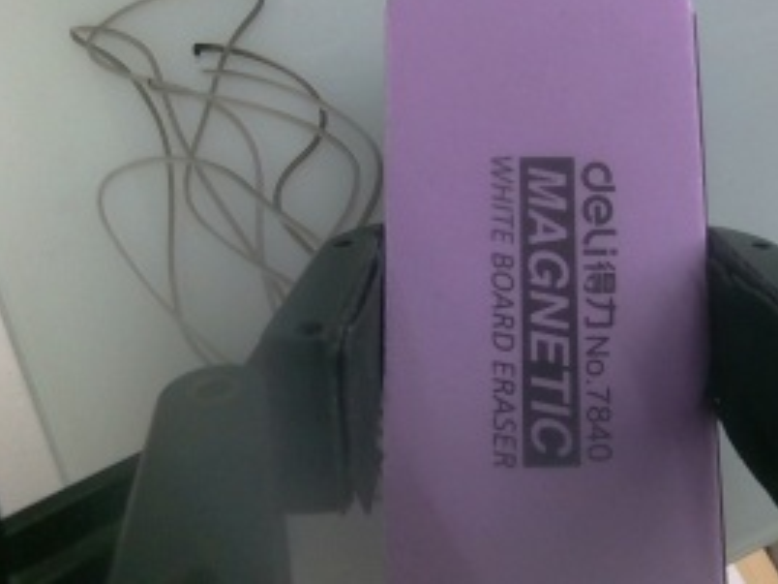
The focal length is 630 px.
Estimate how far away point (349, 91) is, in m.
0.141
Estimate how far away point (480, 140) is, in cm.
8.4
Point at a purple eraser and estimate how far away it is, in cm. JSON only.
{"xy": [553, 434], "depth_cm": 7.8}
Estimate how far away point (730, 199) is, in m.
0.123
